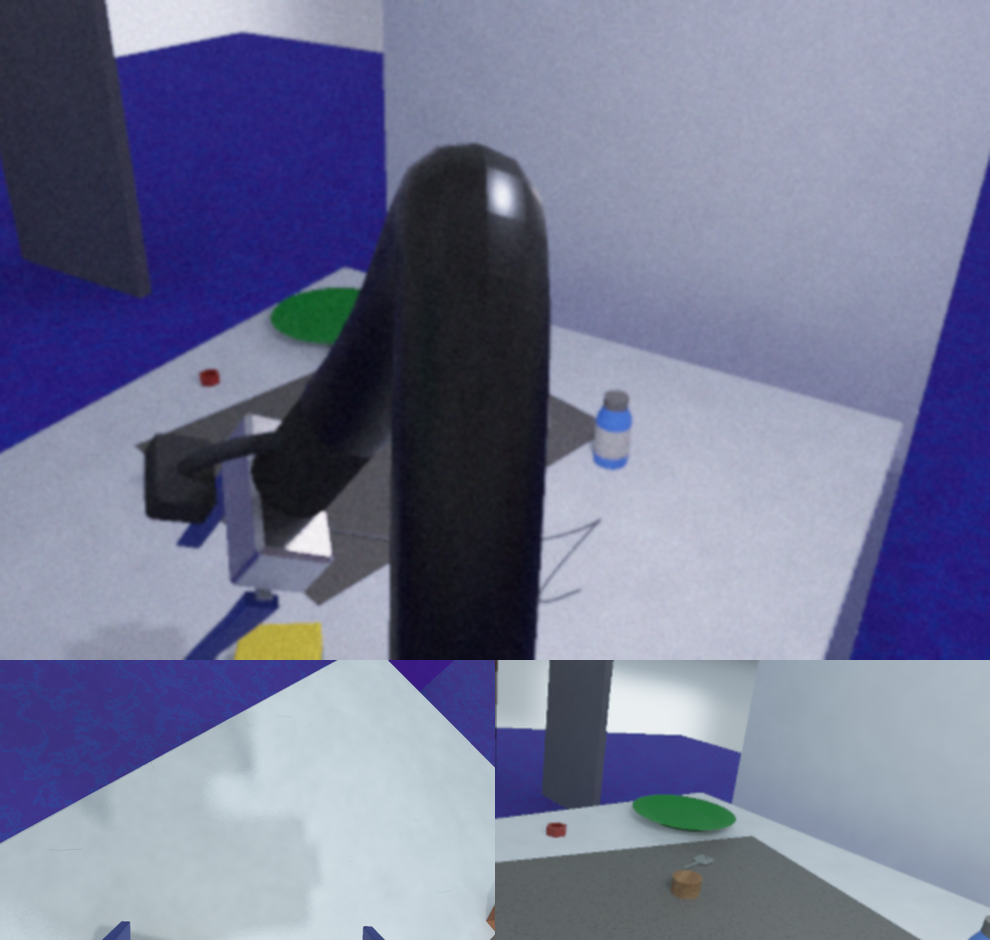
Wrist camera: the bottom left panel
Guess how far the spot at pixel (x=331, y=673) is from the lens. Reply in plain English. -> The depth at the spot at pixel (x=331, y=673) is 43.2 cm.
depth of the spot at pixel (x=201, y=924)
Reply in plain English. -> In camera coordinates, the spot at pixel (x=201, y=924) has a depth of 24.6 cm.
distance from camera to the spot at pixel (x=60, y=843)? Reply in plain English. -> The estimated depth of the spot at pixel (x=60, y=843) from the camera is 23.8 cm.
